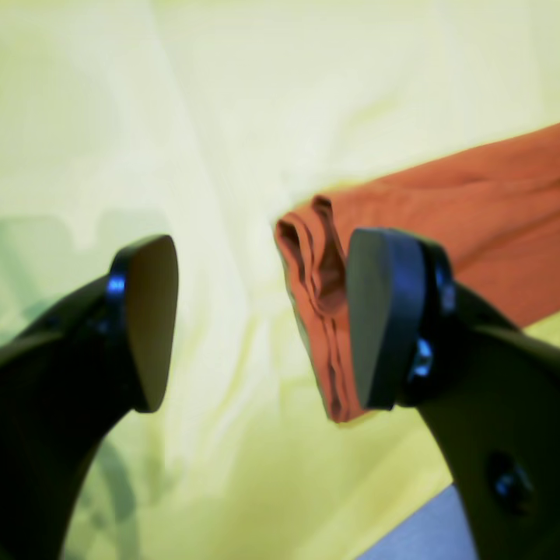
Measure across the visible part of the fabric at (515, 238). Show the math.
Actual size ~ 15.9 cm
Edge pixels: (487, 145), (540, 318)
Size in pixels = sqrt((540 - 487)**2 + (318 - 145)**2) = 181 px
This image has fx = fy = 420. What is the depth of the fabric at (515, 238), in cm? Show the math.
Distance = focal length * actual size / size in pixels = 420 * 15.9 / 181 = 36.9 cm
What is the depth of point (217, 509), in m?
0.236
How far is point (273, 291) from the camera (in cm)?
26.5
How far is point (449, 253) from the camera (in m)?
0.328
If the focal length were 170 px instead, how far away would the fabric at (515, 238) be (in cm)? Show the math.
Distance = focal length * actual size / size in pixels = 170 * 15.9 / 181 = 14.9 cm
